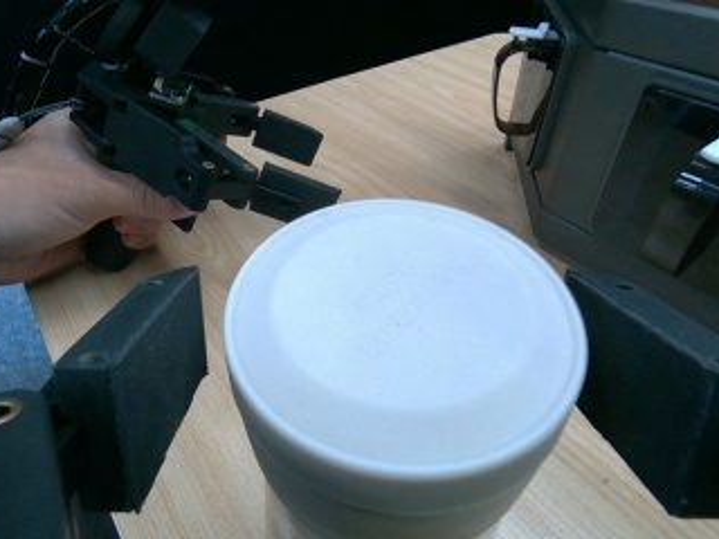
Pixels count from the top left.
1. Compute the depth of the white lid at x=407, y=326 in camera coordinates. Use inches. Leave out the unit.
2.1
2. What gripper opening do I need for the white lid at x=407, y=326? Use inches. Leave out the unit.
1.7
